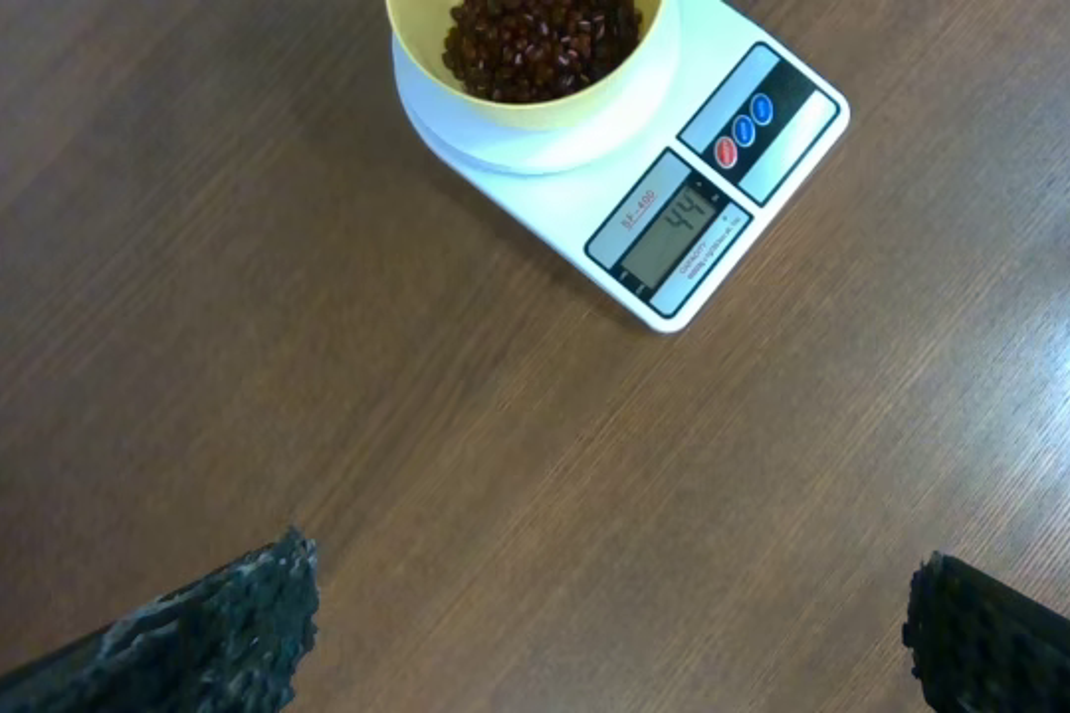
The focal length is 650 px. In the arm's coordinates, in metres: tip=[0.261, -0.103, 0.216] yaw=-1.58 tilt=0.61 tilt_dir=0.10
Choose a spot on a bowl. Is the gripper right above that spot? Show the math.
Bowl: at (514, 115)
Spot straight below the gripper: (655, 494)
Gap right in the picture ≈ -0.057 m
Gap up in the picture ≈ 0.160 m
Picture right, in the arm's axes = (cos(yaw), sin(yaw)) = (cos(-1.58), sin(-1.58)) = (-0.009, -1.000)
Picture up, in the arm's axes = (-sin(yaw), cos(yaw)) = (1.000, -0.009)
Move = gap right × picture right + gap up × picture up = -0.057 × (-0.009, -1.000) + 0.160 × (1.000, -0.009) = (0.161, 0.056) m
Target = tip + move = (0.261, -0.103) + (0.161, 0.056) = (0.422, -0.047) m
Distance to move = √(0.161² + 0.056²) = 0.170 m
Lined up (within 0.02 m)? 0.170 ≥ 0.02, so no
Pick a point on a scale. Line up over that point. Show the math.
Scale: at (650, 189)
Spot straight below the gripper: (655, 494)
Gap right in the picture ≈ -0.001 m
Gap up in the picture ≈ 0.149 m
Picture right, in the arm's axes = (cos(yaw), sin(yaw)) = (cos(-1.58), sin(-1.58)) = (-0.009, -1.000)
Picture up, in the arm's axes = (-sin(yaw), cos(yaw)) = (1.000, -0.009)
Move = gap right × picture right + gap up × picture up = -0.001 × (-0.009, -1.000) + 0.149 × (1.000, -0.009) = (0.149, 0.000) m
Target = tip + move = (0.261, -0.103) + (0.149, 0.000) = (0.410, -0.103) m
Distance to move = √(0.149² + 0.000²) = 0.149 m
Lined up before the move (within 0.02 m)? 0.149 ≥ 0.02, so no
